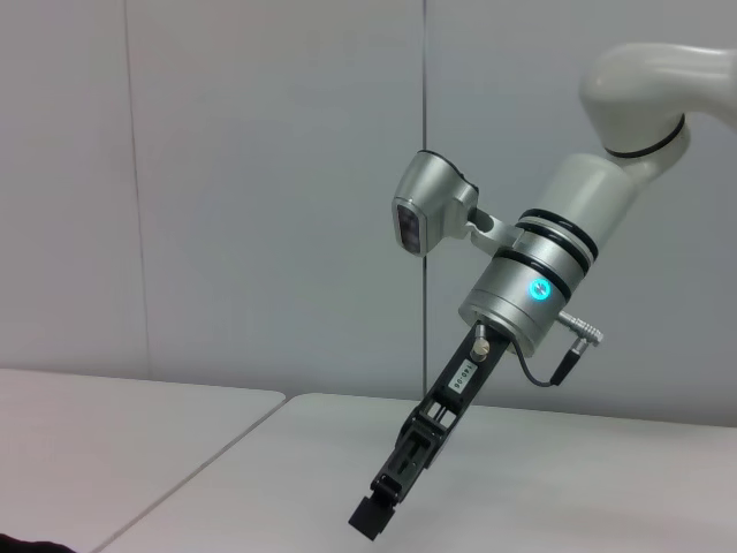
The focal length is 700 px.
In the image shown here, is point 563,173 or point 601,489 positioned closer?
point 563,173

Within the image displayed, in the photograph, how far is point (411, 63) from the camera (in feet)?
2.566

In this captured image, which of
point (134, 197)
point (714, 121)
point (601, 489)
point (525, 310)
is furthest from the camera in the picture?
point (134, 197)

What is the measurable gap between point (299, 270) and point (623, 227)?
375mm

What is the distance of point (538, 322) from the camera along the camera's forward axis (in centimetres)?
46.1

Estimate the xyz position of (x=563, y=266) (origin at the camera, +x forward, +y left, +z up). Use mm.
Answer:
(470, -135, 9)

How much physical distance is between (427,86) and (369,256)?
20.5 centimetres

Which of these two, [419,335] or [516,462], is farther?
[419,335]

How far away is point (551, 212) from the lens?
0.485m

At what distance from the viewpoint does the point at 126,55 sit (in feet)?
2.830

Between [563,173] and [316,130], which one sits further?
[316,130]

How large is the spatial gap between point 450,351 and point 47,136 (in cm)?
58.2

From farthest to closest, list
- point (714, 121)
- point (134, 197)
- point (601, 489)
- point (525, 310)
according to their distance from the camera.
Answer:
point (134, 197)
point (714, 121)
point (601, 489)
point (525, 310)

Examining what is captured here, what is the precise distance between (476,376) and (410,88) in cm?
43.6

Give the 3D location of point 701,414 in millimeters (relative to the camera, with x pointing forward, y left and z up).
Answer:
(770, -371, -146)

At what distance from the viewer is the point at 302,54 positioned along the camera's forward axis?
2.658 ft

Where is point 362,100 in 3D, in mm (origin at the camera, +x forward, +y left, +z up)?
(803, -2, 205)

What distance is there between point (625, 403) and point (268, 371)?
429mm

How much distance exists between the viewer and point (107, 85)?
2.874ft

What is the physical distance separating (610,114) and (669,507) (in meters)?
0.317

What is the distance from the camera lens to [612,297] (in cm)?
77.6

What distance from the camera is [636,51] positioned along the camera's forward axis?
46.1cm

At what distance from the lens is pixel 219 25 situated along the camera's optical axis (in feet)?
2.713
